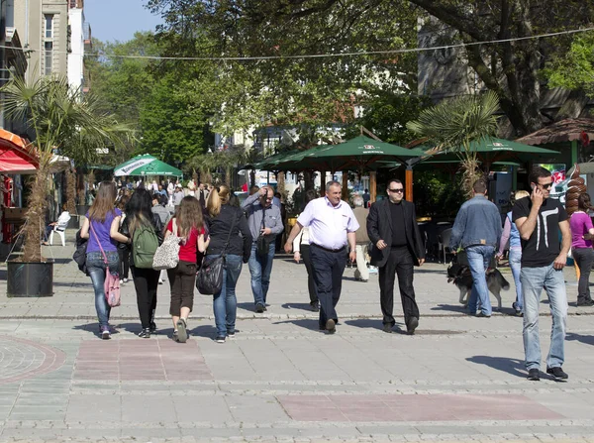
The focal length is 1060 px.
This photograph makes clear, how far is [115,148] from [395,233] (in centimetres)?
738

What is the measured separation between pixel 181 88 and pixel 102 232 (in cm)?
3634

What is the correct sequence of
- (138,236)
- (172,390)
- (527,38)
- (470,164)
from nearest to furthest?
1. (172,390)
2. (138,236)
3. (470,164)
4. (527,38)

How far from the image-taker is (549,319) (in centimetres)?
1362

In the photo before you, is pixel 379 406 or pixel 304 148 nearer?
pixel 379 406

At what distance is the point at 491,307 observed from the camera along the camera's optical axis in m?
14.5

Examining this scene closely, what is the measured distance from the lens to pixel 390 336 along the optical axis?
1189 centimetres

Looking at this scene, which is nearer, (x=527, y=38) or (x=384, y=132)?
(x=527, y=38)

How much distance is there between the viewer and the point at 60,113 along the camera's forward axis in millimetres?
16531

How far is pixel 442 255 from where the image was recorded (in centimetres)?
2425

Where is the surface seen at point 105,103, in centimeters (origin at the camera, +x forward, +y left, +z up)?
(1750, 317, 195)

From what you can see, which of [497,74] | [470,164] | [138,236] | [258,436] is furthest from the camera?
[497,74]

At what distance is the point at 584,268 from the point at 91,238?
739cm

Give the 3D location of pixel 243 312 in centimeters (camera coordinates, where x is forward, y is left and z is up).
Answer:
(1407, 72, -121)

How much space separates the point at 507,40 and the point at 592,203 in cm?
553

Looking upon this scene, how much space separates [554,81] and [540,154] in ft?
7.71

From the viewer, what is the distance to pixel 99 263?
11391mm

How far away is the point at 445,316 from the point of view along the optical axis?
45.6ft

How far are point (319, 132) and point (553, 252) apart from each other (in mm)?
38518

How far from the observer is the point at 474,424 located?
24.0 ft

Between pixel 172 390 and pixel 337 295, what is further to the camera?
pixel 337 295

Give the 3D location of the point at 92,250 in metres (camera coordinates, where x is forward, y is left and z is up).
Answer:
(11.43, 2.21, -0.31)

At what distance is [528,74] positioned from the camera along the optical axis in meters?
27.4
